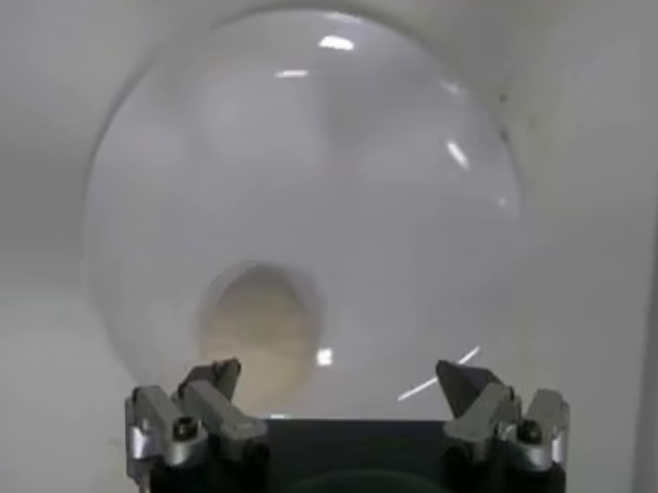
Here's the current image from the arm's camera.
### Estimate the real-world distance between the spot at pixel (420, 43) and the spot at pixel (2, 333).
around 39 cm

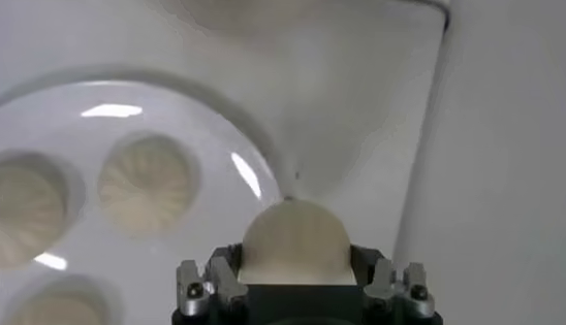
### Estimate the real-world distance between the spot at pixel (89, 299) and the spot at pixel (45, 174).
around 12 cm

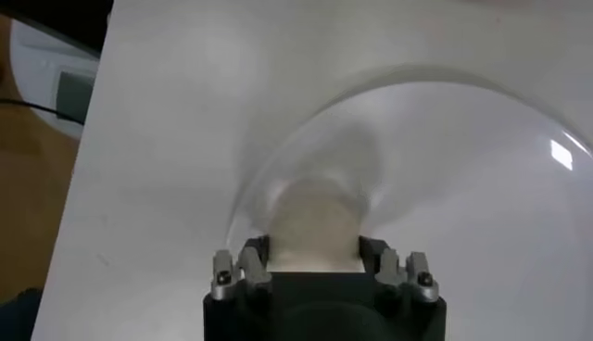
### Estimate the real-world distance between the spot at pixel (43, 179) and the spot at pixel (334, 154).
around 115 cm

